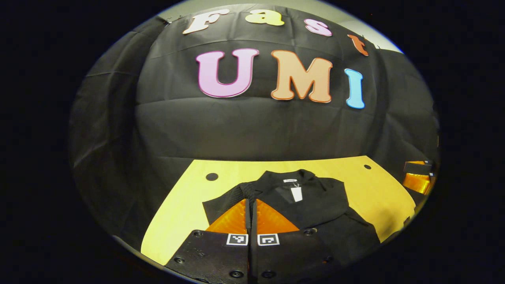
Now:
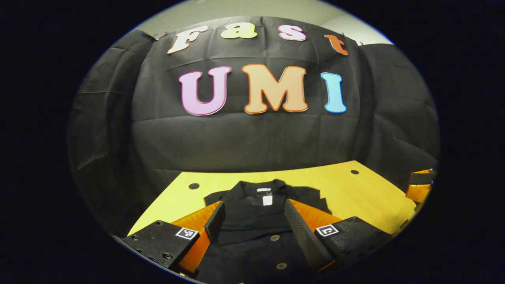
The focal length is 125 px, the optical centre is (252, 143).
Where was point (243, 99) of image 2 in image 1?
[269, 84]
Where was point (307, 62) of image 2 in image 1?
[333, 56]
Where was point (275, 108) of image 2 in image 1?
[301, 96]
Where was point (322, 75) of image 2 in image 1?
[346, 70]
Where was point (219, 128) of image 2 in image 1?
[240, 113]
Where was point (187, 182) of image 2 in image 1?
[203, 172]
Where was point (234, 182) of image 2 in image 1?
[257, 171]
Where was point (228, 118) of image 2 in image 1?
[251, 102]
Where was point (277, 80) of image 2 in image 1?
[305, 69]
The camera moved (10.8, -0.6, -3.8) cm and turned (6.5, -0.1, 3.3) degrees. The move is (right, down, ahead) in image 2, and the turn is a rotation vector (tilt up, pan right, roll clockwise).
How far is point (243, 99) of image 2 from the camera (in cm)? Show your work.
Same point in image 1: (269, 84)
Lens distortion: too large to triangulate
Estimated depth: about 57.4 cm
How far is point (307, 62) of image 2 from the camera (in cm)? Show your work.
Same point in image 1: (333, 56)
Lens distortion: too large to triangulate
Estimated depth: about 50.4 cm
